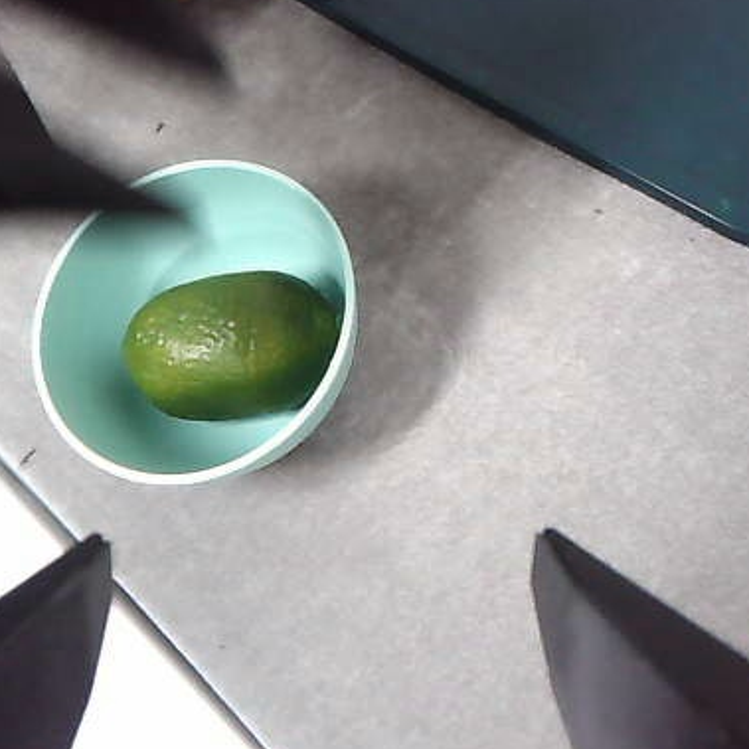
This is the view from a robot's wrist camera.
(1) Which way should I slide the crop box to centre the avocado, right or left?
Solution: left
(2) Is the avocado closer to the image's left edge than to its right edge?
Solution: yes
